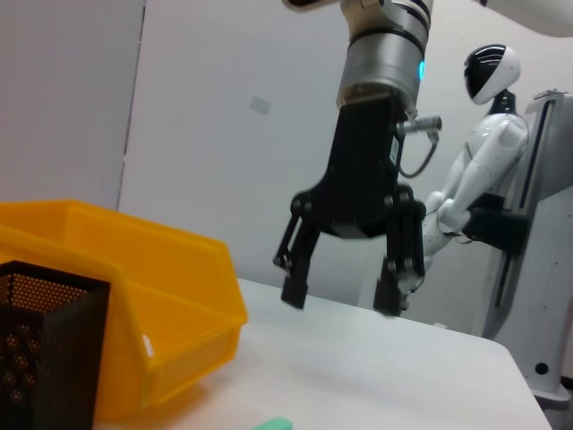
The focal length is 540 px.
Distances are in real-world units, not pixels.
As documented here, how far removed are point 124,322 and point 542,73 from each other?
244.6cm

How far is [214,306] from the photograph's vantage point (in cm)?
47.7

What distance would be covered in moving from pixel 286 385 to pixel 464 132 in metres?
2.155

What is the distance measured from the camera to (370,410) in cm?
48.1

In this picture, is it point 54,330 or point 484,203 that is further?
point 484,203

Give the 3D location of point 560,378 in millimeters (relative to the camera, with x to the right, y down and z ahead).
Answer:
(966, 558, 1905)

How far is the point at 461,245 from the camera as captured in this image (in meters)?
2.488

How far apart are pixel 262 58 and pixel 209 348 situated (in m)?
0.504

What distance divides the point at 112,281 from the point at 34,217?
0.191m

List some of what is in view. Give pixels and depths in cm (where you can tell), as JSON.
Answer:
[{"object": "pen holder", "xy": [45, 349], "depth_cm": 29.2}, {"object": "bin", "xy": [134, 296]}]

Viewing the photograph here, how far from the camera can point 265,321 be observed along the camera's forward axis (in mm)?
655

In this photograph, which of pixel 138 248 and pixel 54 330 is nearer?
pixel 54 330

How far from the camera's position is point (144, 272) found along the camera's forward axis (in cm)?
50.3

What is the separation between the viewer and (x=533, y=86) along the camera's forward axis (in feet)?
7.777

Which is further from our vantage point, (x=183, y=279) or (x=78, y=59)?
(x=78, y=59)

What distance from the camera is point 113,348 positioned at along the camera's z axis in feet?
1.186

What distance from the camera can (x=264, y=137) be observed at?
2.684 ft

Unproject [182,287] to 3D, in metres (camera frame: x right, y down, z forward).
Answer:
(-0.088, 0.062, 0.488)
